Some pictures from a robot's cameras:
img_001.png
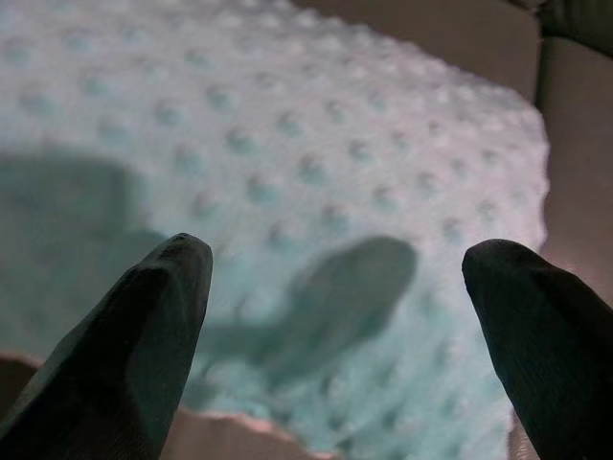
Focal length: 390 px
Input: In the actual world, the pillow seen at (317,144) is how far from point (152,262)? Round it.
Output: around 8 cm
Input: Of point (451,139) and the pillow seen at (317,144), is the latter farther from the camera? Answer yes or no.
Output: no
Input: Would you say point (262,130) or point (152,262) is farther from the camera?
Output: point (262,130)
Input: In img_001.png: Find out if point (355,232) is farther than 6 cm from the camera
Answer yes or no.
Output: yes
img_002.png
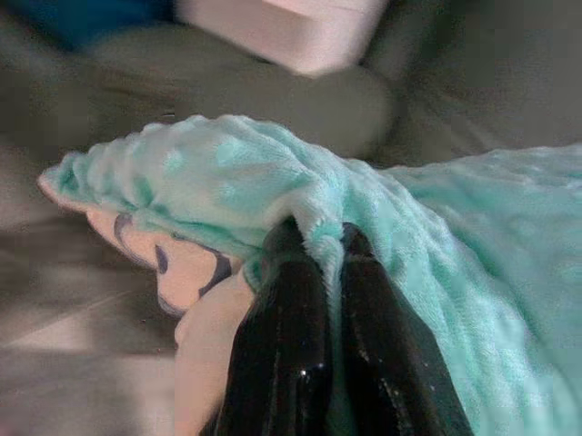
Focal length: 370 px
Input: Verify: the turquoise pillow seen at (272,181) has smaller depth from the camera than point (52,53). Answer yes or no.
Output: yes
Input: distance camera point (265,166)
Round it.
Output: around 11 cm
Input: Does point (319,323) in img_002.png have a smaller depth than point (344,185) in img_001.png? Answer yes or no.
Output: yes
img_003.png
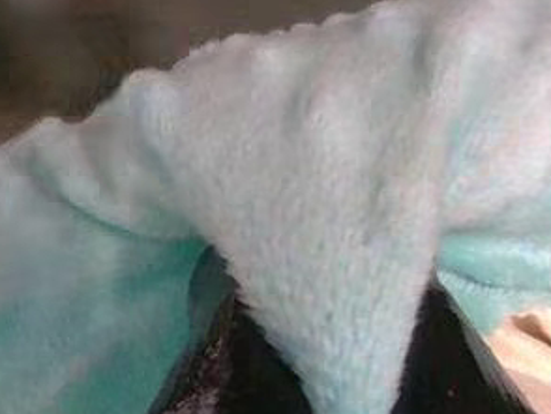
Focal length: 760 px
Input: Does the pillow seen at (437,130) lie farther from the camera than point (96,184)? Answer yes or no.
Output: no
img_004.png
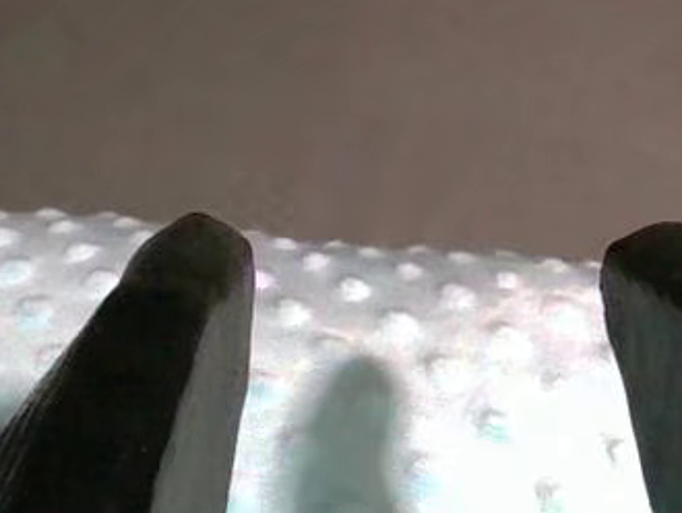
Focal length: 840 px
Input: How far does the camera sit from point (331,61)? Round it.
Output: around 42 cm
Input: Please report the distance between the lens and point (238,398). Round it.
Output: around 9 cm
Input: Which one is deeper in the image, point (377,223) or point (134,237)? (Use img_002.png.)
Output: point (134,237)
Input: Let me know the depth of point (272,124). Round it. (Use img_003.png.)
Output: around 8 cm
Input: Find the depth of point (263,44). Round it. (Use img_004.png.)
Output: around 43 cm
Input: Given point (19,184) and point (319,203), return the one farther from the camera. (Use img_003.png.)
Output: point (19,184)
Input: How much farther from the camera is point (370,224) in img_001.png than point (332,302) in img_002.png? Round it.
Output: 6 cm
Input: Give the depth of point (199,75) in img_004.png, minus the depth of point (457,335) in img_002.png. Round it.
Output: 33 cm
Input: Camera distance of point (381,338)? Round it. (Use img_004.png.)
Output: around 16 cm
